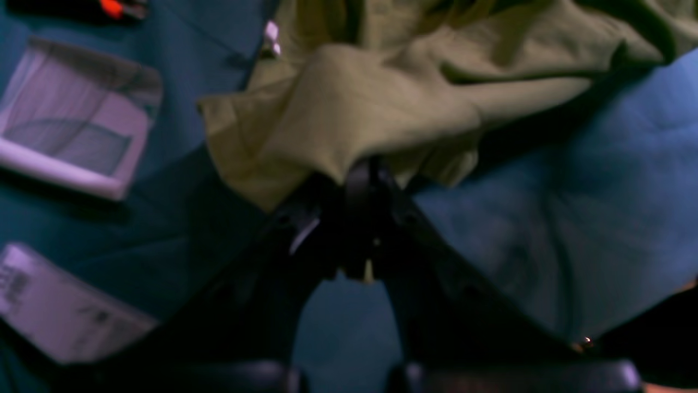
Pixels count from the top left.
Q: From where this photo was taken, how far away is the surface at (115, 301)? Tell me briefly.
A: That's 0.193 meters.
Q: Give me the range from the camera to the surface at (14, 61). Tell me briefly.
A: It's about 0.214 meters away.
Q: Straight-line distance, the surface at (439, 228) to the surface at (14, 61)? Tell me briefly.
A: I'd say 0.353 meters.
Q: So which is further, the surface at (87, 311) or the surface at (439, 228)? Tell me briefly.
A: Farther: the surface at (439, 228)
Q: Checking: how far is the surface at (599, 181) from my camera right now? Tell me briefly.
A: I'd estimate 0.295 meters.
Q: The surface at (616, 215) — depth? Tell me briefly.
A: Close to 0.291 meters.
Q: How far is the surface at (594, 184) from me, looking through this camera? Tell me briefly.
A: I'd say 0.293 meters.
